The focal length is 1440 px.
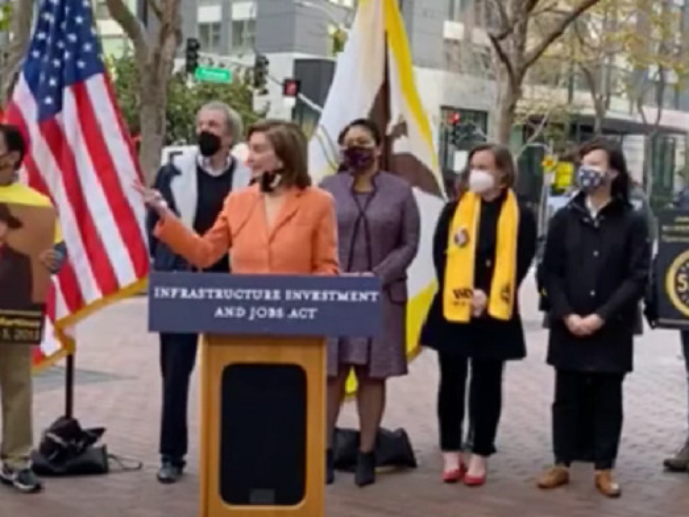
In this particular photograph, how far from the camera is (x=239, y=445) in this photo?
236 inches

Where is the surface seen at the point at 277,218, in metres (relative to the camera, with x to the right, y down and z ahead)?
(-0.32, -0.19, 6.78)

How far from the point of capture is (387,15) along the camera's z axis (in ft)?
30.7

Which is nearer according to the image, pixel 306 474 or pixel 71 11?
pixel 306 474

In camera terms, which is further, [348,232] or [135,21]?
[135,21]

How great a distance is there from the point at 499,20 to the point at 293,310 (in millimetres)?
16445

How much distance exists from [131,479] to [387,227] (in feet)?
6.70

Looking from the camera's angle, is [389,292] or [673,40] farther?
[673,40]

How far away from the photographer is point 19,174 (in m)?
8.16

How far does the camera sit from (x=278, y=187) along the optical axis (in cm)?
684

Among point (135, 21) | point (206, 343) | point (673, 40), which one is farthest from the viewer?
point (673, 40)

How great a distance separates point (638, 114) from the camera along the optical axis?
66553 mm

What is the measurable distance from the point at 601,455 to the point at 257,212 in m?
2.66

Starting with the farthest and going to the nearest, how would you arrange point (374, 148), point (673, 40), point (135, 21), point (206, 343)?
point (673, 40)
point (135, 21)
point (374, 148)
point (206, 343)

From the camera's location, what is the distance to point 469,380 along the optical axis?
8510mm

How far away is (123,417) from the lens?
34.5ft

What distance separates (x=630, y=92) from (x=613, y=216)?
5014cm

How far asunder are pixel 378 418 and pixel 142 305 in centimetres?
1374

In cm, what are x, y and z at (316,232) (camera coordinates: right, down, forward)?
(-13, -12, 683)

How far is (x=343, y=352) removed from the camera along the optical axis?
796 cm

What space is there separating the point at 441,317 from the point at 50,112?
259 cm

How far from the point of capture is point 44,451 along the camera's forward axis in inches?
324

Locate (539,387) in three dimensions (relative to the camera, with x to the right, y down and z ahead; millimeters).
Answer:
(1747, 1152, 13011)
